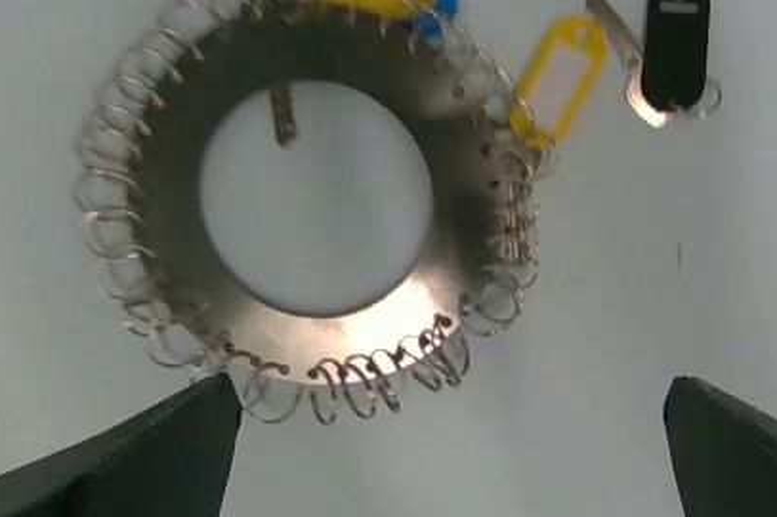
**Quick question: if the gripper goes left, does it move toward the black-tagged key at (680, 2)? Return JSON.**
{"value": false}

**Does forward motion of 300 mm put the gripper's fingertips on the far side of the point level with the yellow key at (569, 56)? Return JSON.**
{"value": true}

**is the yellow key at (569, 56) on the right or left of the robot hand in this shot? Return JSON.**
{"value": "right"}

